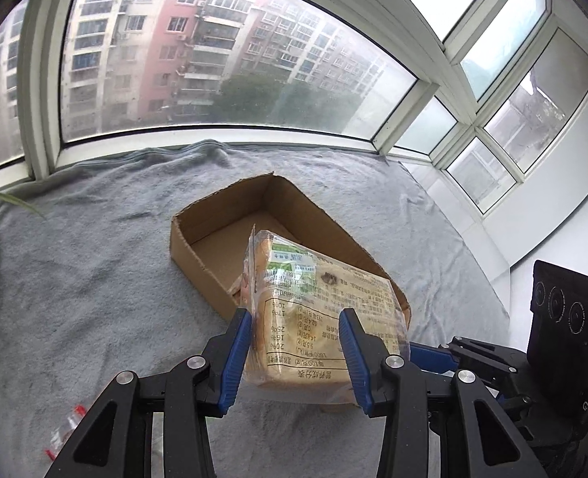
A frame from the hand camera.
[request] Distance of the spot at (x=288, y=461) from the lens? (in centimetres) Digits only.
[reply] 16.7
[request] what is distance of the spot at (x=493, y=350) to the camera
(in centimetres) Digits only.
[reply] 13.1
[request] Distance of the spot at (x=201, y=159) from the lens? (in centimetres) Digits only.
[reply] 36.6
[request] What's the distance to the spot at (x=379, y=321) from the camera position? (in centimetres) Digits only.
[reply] 14.1
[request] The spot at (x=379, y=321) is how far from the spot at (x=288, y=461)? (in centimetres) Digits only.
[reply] 17.3
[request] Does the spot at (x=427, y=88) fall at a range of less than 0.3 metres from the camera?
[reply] No.
